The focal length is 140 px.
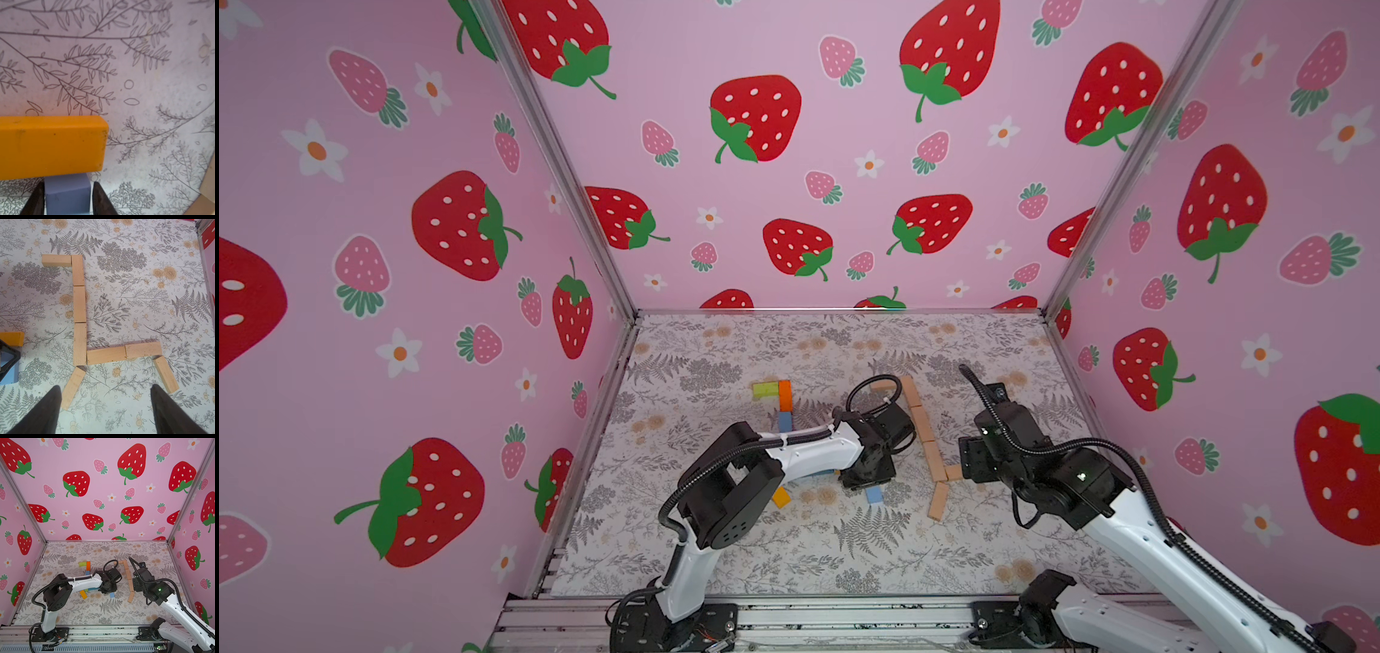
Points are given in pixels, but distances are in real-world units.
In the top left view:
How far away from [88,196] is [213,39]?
11.9 cm

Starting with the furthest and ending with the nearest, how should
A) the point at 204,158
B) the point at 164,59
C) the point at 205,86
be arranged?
1. the point at 204,158
2. the point at 205,86
3. the point at 164,59

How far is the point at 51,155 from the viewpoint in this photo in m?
0.07

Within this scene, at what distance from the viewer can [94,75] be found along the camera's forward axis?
0.08 meters

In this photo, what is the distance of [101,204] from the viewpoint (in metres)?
0.07

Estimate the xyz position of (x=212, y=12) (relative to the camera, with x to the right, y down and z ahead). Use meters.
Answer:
(0.058, -0.052, 0.101)

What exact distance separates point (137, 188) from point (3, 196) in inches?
3.93

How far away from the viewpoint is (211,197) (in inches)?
5.62

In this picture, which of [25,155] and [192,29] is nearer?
[25,155]

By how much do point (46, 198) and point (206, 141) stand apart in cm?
12.9

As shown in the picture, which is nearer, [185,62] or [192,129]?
[185,62]

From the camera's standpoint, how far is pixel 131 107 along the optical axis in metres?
0.10

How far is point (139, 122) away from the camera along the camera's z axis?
0.10 metres

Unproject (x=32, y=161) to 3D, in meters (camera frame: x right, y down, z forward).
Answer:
(-0.038, 0.026, 0.063)

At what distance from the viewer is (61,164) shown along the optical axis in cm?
7.1

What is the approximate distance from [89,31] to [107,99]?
0.04 metres

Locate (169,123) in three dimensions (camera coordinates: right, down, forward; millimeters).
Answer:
(41, 10, 114)

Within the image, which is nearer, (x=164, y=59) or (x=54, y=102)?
(x=54, y=102)

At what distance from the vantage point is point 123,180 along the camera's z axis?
4.43 inches

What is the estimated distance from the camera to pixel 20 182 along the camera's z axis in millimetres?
76

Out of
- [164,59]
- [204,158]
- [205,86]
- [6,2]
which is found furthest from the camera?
[204,158]

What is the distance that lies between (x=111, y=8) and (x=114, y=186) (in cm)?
11.0
